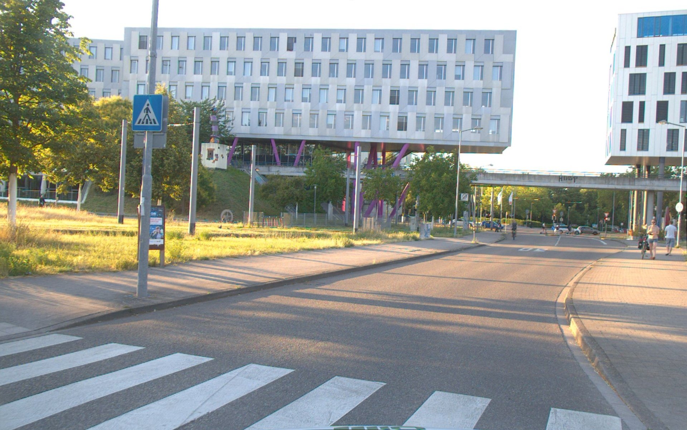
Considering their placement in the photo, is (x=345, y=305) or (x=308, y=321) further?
(x=345, y=305)

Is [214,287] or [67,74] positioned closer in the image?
[214,287]

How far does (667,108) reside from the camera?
74.4 meters

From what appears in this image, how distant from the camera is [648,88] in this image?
7511 cm

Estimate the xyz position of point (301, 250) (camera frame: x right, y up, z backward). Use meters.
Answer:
(-1.71, -1.32, -20.59)

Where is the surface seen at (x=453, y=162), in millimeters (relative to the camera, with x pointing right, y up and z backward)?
(9998, 4448, -55402)

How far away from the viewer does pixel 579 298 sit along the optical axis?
10730 millimetres

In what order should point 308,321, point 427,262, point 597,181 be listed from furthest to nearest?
point 597,181 → point 427,262 → point 308,321

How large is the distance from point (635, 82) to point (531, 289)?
73.4 meters

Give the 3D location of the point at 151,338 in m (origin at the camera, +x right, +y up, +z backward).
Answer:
(-2.37, -1.45, -6.91)

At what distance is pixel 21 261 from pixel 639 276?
15039 mm

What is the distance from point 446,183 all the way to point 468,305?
1706 inches

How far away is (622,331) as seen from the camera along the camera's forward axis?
742 centimetres

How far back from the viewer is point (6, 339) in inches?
259

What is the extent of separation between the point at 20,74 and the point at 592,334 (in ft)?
58.1

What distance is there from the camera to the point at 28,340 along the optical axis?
660 cm

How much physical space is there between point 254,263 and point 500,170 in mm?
59131

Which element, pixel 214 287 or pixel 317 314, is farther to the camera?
pixel 214 287

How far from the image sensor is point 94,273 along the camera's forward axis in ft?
38.1

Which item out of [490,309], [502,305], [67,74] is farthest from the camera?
[67,74]

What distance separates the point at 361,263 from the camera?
17.5 meters

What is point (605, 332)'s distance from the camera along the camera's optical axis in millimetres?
7333

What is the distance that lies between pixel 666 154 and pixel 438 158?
38.1m
